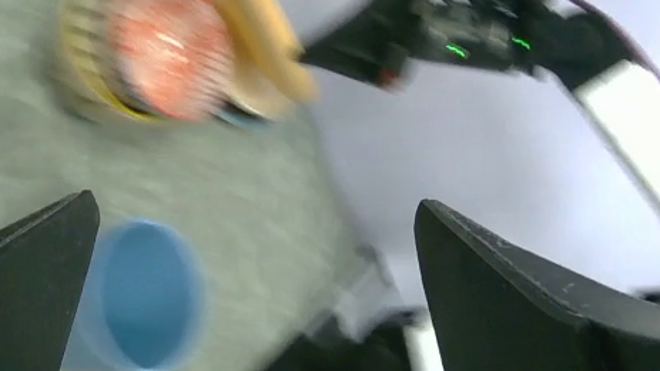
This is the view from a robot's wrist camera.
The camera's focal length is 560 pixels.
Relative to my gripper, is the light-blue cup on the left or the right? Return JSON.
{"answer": "left"}
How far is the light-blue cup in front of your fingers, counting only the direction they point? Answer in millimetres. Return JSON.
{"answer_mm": 73}
